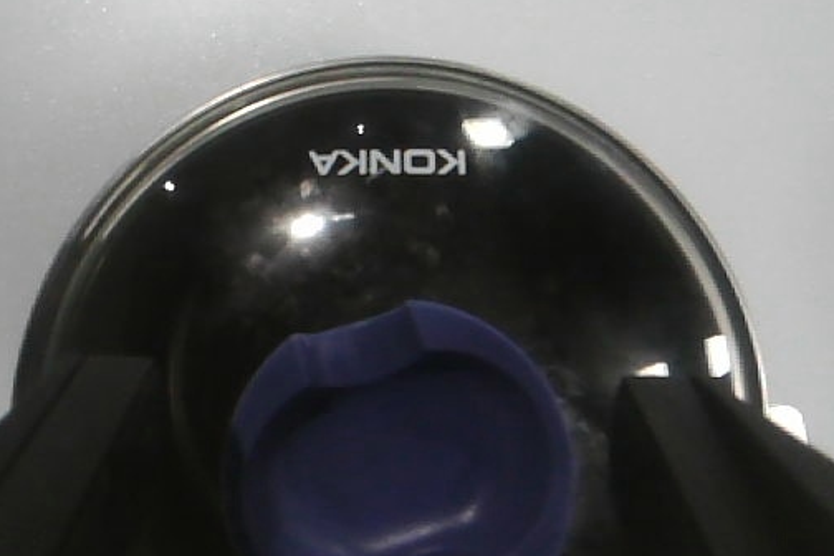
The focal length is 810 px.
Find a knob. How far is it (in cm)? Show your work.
Pixel: (401, 475)
Edge pixels: (235, 531), (569, 423)
Size in pixels = sqrt((569 - 235)**2 + (531 - 423)**2) = 351 px
Physical size ~ 6.0 cm
Depth = focal length * physical size / size in pixels = 810 * 6.0 / 351 = 13.8 cm
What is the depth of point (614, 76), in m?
0.28
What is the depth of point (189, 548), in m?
0.18
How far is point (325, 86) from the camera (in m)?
0.18
